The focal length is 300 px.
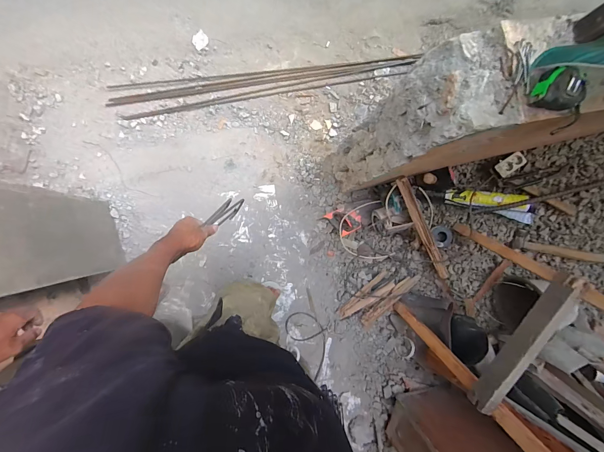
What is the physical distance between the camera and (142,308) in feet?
1.19

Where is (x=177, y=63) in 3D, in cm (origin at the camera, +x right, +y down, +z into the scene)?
(-56.8, -74.3, 137.0)

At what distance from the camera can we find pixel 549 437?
0.92 metres

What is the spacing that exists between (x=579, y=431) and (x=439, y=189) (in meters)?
0.94

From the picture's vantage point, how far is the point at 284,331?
4.387 ft

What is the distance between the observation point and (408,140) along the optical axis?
2.270 ft

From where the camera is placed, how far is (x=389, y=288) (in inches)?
52.55

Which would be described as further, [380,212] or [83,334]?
[380,212]

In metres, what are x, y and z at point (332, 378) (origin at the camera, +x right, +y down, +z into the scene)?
(0.139, 0.695, 1.371)

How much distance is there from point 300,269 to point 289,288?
10.2cm

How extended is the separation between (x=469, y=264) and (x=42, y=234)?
4.857 feet

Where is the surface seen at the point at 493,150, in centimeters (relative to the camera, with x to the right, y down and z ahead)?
(73.0, -28.8, 114.4)

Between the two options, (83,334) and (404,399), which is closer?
(83,334)

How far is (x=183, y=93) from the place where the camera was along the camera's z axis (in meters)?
1.37

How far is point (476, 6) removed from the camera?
1620 millimetres

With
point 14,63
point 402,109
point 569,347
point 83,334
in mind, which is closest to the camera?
point 83,334

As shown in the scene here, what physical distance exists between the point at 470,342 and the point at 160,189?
4.640ft

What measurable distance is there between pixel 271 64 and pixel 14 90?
1.09 metres

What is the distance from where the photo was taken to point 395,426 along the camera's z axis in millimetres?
1307

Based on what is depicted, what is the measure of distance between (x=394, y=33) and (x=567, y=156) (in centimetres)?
99.0

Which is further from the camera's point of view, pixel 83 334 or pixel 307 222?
pixel 307 222

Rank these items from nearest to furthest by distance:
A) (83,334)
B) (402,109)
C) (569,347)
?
(83,334) < (402,109) < (569,347)

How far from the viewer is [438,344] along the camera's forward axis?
1.08 metres
